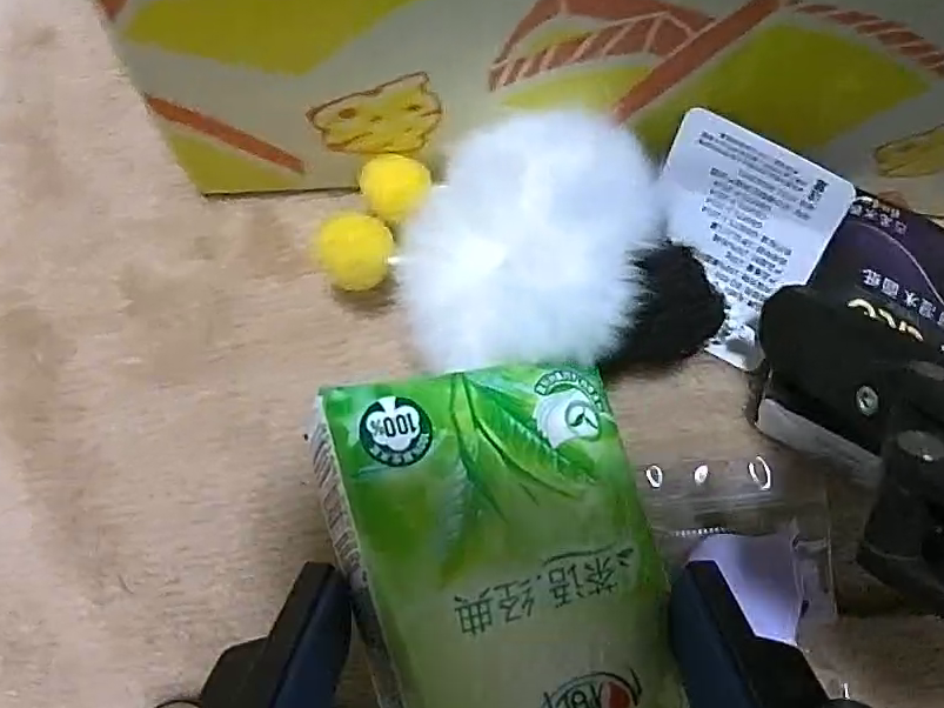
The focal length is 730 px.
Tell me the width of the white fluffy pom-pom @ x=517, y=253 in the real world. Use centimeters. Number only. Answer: 4.9
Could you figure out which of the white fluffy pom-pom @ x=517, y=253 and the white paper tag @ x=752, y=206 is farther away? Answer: white paper tag
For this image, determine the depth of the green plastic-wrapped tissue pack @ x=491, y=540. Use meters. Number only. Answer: 0.112
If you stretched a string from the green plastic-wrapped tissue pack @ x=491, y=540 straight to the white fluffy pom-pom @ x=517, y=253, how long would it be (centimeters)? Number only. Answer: 4.8
